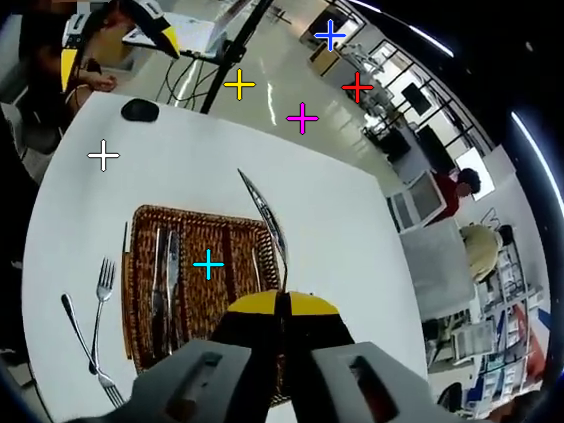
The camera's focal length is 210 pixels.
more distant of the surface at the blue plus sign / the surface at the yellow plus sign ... the surface at the blue plus sign
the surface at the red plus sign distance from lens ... 4.64 m
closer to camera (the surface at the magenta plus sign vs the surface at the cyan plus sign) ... the surface at the cyan plus sign
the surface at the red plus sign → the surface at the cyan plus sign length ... 5.85 m
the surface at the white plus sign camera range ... 0.31 m
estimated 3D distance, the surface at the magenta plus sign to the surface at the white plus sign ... 2.87 m
